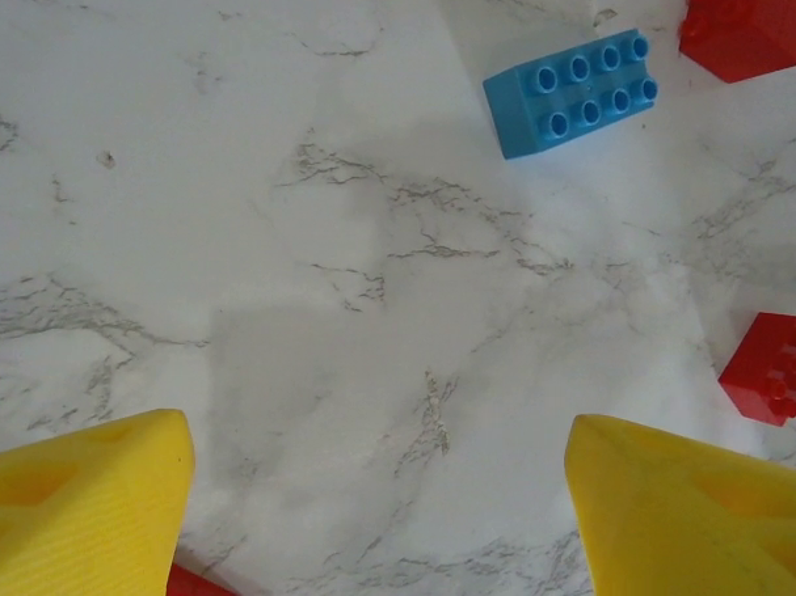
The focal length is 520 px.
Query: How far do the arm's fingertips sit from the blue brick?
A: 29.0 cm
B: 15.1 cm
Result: B
